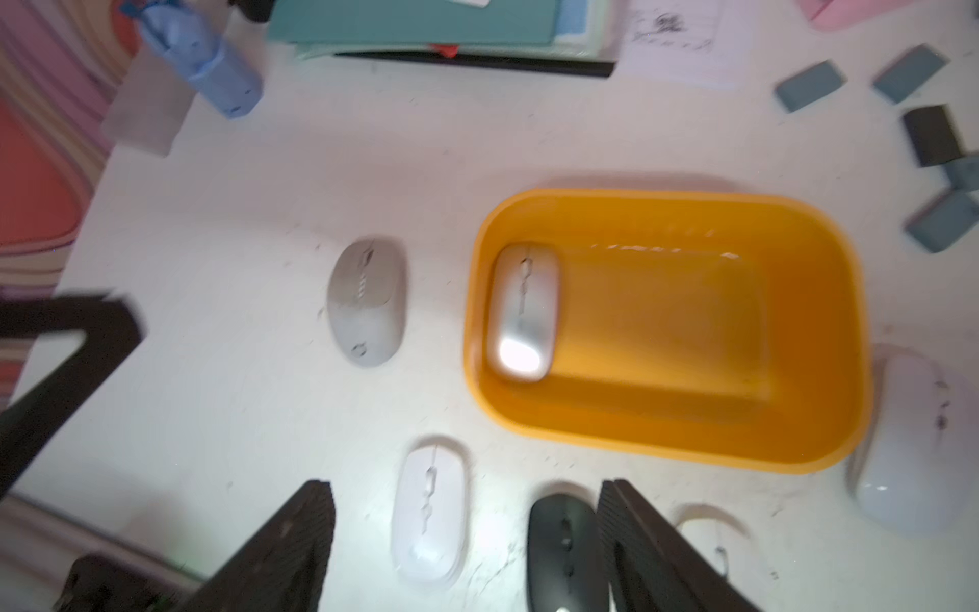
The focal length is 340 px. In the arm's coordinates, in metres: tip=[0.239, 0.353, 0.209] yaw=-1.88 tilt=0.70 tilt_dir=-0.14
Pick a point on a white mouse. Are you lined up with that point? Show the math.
White mouse: pixel (430, 498)
Going straight down, the gripper lands at: (512, 425)
Gap right in the image ≈ -0.066 m
Gap up in the image ≈ -0.053 m
Image right, in the arm's axes = (cos(yaw), sin(yaw)) = (cos(-1.88), sin(-1.88)) = (-0.304, -0.953)
Image up, in the arm's axes = (-sin(yaw), cos(yaw)) = (0.953, -0.304)
Move = gap right × image right + gap up × image up = -0.066 × (-0.304, -0.953) + (-0.053) × (0.953, -0.304) = (-0.030, 0.079) m
Goal = tip + move = (0.239, 0.353) + (-0.030, 0.079) = (0.209, 0.432) m
Distance to move = √((-0.030)² + 0.079²) = 0.085 m
Lined up (within 0.02 m)? 0.085 ≥ 0.02, so no
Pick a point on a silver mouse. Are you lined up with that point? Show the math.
Silver mouse: pixel (521, 332)
Going straight down, the gripper lands at: (512, 425)
Gap right in the image ≈ 0.010 m
Gap up in the image ≈ 0.070 m
Image right, in the arm's axes = (cos(yaw), sin(yaw)) = (cos(-1.88), sin(-1.88)) = (-0.304, -0.953)
Image up, in the arm's axes = (-sin(yaw), cos(yaw)) = (0.953, -0.304)
Move = gap right × image right + gap up × image up = 0.010 × (-0.304, -0.953) + 0.070 × (0.953, -0.304) = (0.064, -0.031) m
Goal = tip + move = (0.239, 0.353) + (0.064, -0.031) = (0.303, 0.322) m
Distance to move = √(0.064² + (-0.031)²) = 0.071 m
Lined up (within 0.02 m)? 0.071 ≥ 0.02, so no
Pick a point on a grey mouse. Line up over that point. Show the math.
Grey mouse: pixel (365, 291)
Going straight down, the gripper lands at: (512, 425)
Gap right in the image ≈ -0.122 m
Gap up in the image ≈ 0.104 m
Image right, in the arm's axes = (cos(yaw), sin(yaw)) = (cos(-1.88), sin(-1.88)) = (-0.304, -0.953)
Image up, in the arm's axes = (-sin(yaw), cos(yaw)) = (0.953, -0.304)
Move = gap right × image right + gap up × image up = -0.122 × (-0.304, -0.953) + 0.104 × (0.953, -0.304) = (0.136, 0.085) m
Goal = tip + move = (0.239, 0.353) + (0.136, 0.085) = (0.375, 0.438) m
Distance to move = √(0.136² + 0.085²) = 0.160 m
Already lined up (within 0.02 m)? 0.160 ≥ 0.02, so no
